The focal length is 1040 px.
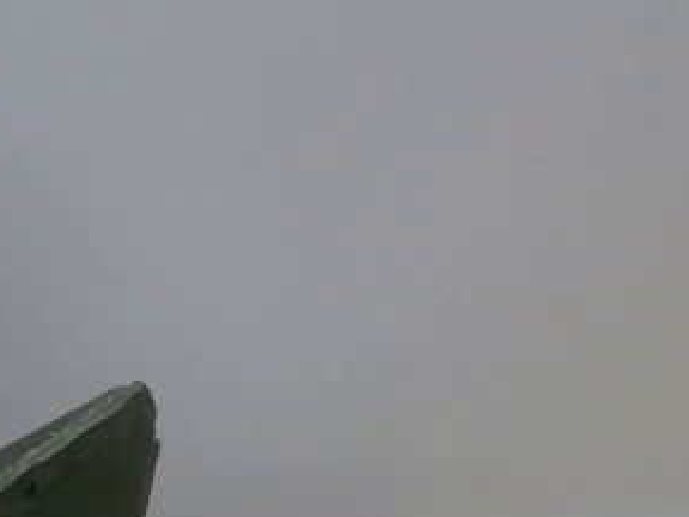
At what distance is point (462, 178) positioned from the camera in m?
0.77

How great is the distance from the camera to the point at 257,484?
97.0 cm

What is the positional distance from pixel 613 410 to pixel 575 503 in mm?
103

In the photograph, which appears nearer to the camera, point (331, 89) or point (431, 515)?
point (331, 89)

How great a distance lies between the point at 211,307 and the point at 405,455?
8.19 inches

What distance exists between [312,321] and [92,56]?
270mm

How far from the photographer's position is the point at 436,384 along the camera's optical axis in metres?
0.86

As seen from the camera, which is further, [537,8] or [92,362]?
[92,362]

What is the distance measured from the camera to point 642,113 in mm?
705

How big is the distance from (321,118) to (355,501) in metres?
0.36

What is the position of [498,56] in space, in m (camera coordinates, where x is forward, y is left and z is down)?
(0.715, -0.109, -0.142)

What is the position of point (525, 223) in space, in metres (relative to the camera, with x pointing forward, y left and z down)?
(0.772, -0.137, -0.026)

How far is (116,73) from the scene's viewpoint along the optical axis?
2.648 ft

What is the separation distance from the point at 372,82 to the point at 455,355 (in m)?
0.24

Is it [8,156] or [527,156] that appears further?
[8,156]

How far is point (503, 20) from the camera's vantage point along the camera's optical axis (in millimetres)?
702

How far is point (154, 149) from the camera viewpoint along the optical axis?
2.728ft

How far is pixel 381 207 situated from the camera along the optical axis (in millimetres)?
799

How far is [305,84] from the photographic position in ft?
2.52

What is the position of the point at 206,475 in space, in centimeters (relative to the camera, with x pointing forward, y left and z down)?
(98.1, 12.1, 19.5)

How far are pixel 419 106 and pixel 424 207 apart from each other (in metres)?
0.08
